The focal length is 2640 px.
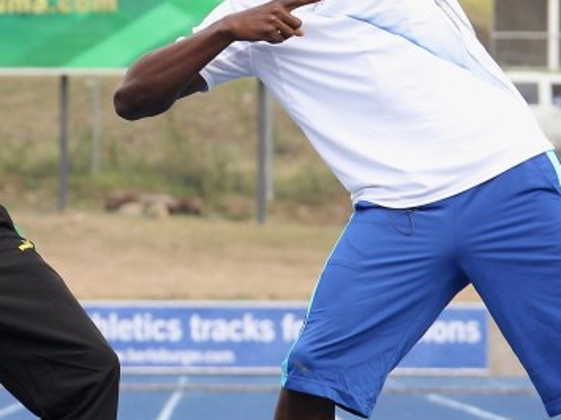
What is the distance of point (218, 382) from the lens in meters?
27.1

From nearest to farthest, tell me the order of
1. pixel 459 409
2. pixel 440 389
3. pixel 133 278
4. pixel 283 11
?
pixel 283 11
pixel 459 409
pixel 440 389
pixel 133 278

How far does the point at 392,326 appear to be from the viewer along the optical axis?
267 inches

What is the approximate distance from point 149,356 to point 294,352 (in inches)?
838

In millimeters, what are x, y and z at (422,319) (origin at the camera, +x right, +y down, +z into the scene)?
(366, 283, 6827)

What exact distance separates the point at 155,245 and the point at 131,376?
1158 centimetres

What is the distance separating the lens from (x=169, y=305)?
27983 millimetres

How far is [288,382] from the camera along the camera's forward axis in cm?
684

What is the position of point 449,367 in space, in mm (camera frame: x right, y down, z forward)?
(1757, 1635, 27580)

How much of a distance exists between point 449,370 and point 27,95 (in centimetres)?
2404

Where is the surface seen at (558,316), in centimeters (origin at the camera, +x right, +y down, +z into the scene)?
(70, 27, 665)

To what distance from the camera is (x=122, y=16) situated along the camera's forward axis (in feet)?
112

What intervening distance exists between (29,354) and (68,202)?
3689 centimetres

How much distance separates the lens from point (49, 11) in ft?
112

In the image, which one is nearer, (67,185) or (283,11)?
(283,11)

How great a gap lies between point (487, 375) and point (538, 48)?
26.0 metres

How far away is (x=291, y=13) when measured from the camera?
661cm

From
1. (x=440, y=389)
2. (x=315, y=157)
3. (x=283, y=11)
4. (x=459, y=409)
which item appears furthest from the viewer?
(x=315, y=157)

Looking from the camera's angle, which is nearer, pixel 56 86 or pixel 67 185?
pixel 67 185

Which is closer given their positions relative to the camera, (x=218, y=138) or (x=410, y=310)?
(x=410, y=310)

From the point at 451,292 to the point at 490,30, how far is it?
88.9ft

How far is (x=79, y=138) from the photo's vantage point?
46972 mm

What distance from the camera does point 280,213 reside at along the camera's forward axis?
45014 mm
